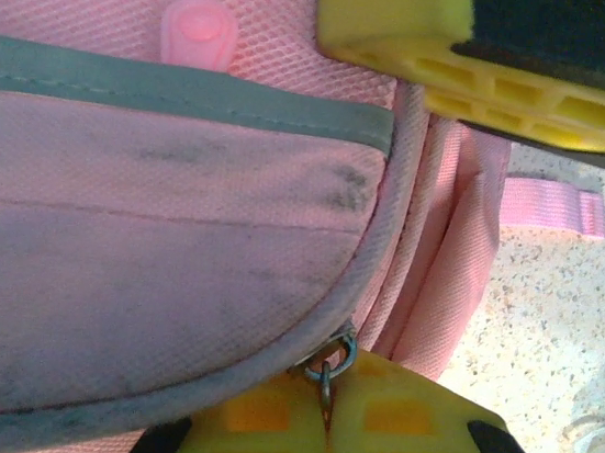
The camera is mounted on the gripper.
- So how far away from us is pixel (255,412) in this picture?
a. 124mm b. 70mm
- b
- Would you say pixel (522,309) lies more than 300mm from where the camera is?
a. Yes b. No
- b
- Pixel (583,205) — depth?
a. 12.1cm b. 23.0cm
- b
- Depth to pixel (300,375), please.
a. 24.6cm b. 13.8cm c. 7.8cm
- c
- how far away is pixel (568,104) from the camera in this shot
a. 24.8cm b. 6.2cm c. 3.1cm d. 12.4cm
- b
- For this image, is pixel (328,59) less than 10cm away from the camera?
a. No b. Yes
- b
